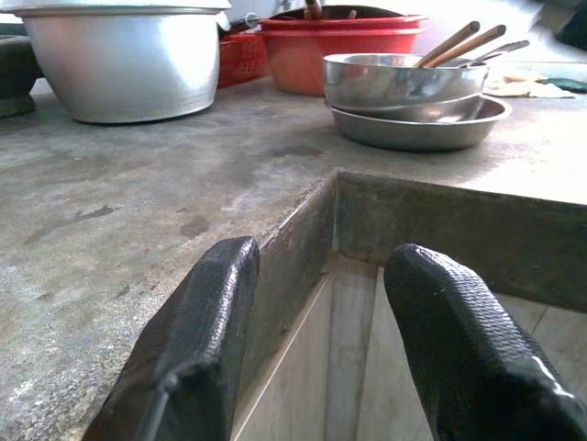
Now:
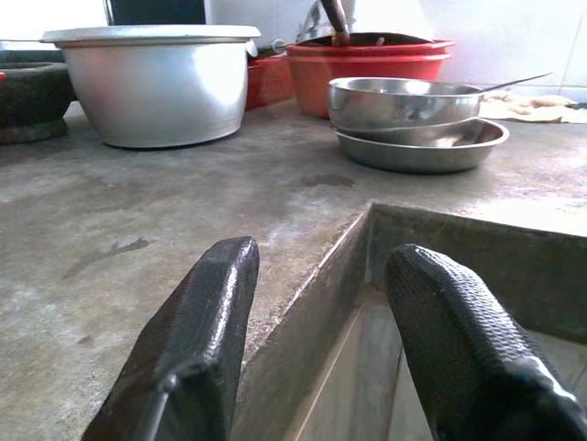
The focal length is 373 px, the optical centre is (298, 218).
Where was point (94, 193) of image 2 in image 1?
[60, 166]
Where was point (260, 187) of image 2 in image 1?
[228, 158]
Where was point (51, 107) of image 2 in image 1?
[16, 83]
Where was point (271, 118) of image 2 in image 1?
[245, 95]
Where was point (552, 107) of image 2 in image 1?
[522, 82]
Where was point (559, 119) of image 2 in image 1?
[528, 94]
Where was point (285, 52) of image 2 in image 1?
[259, 27]
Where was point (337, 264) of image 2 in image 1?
[300, 227]
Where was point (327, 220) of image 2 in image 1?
[292, 186]
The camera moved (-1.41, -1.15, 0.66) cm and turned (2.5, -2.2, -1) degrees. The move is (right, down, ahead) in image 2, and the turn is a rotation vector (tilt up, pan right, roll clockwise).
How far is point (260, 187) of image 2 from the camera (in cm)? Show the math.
In image 1: (228, 158)
Lens distortion: small
Without the rotation = (228, 158) rotated by (-2.5, 2.2, 1) degrees = (244, 174)
Disparity in x = 244 - 260 = -16 px
Pixels from centre = 244 - 298 = -54 px
Depth = (focal length * move right - pixels from centre * move ahead) / disparity = (373 * (-1.41) - (-54) * 0.66) / (-16) = (-525.93 - (-35.64)) / (-16) = -490.29 / (-16) = 30.6 cm
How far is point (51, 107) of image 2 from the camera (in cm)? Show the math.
In image 1: (16, 83)
Lens distortion: small
Without the rotation = (16, 83) rotated by (-2.5, 2.2, 1) degrees = (44, 100)
Disparity in x = 44 - 51 = -7 px, too small to triangulate
Estimated depth ≈ 47.4 cm
